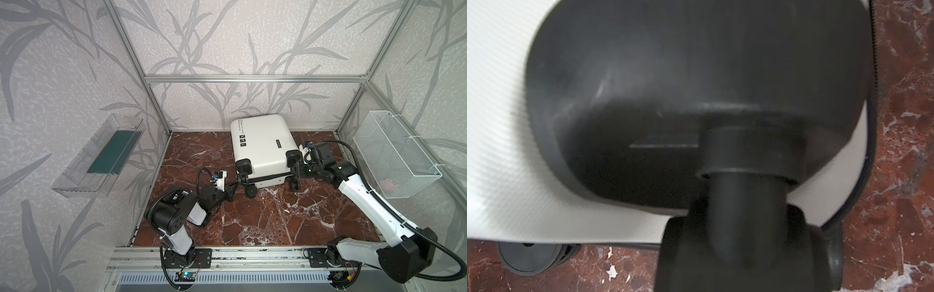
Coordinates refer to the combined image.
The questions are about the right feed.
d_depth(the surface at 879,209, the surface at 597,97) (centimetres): 19.9
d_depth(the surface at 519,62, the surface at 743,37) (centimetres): 2.2
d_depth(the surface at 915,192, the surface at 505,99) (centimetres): 17.7
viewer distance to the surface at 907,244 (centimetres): 26.1
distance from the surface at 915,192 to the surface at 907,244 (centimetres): 3.9
